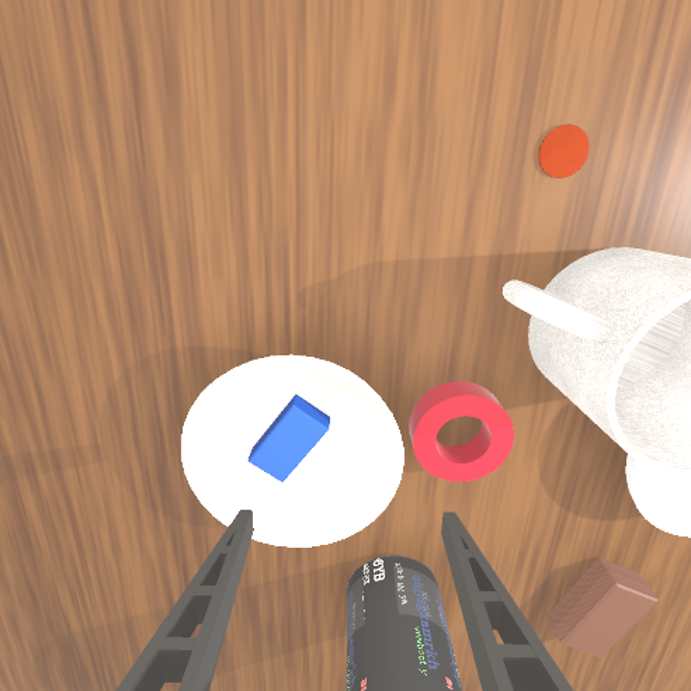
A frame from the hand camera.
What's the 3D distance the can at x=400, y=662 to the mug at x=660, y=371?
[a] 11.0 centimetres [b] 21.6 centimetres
b

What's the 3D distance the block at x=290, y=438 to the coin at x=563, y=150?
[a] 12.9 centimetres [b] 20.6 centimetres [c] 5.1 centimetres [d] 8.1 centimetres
b

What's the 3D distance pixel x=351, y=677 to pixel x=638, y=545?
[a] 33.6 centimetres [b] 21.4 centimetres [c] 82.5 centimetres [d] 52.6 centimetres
b

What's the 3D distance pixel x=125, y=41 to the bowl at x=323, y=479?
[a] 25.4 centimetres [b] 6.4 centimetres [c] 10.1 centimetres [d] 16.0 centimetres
a

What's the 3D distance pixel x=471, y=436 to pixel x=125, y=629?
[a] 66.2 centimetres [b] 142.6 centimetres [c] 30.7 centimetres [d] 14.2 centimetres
c

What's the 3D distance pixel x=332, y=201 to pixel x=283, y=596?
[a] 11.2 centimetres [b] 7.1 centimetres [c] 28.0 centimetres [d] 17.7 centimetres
c

